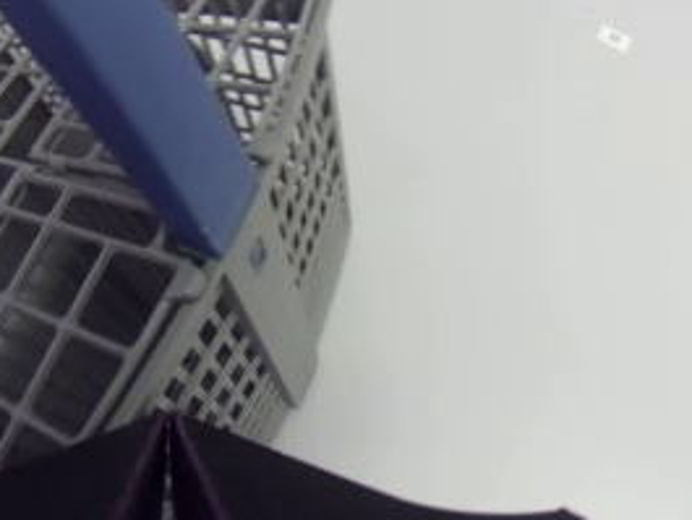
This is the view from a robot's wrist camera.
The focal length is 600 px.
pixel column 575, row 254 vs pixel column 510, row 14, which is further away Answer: pixel column 510, row 14
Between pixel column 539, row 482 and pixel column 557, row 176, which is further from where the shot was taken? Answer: pixel column 557, row 176
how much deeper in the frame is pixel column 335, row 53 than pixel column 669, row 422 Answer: 9.8 centimeters
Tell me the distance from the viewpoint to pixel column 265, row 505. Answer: 5.8 centimeters
